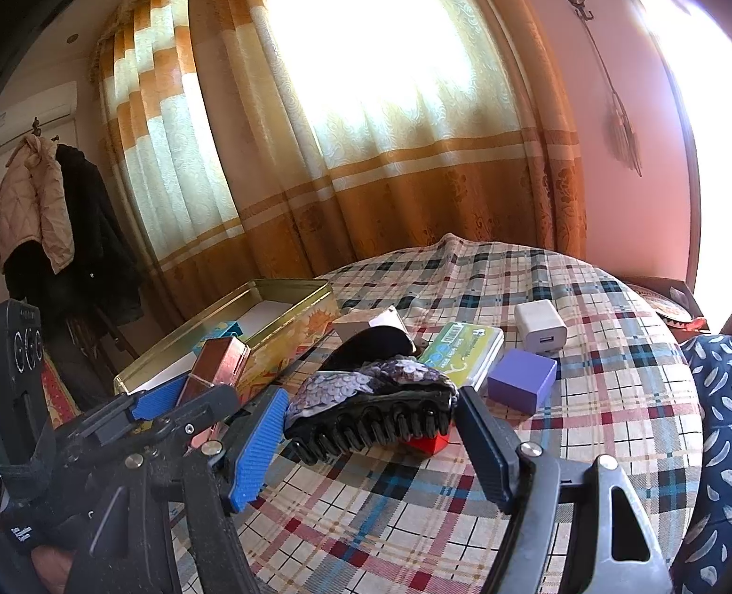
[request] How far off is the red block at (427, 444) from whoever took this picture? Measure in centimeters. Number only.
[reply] 15.2
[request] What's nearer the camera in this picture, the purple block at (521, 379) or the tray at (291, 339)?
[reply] purple block
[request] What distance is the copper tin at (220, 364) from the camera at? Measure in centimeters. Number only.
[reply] 15.3
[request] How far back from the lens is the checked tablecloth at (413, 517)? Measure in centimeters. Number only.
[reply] 11.9
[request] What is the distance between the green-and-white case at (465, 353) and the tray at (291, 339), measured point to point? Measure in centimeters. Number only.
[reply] 18.0
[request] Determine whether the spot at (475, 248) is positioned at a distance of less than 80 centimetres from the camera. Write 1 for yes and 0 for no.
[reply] 1
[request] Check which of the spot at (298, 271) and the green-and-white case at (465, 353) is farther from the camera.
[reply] spot at (298, 271)
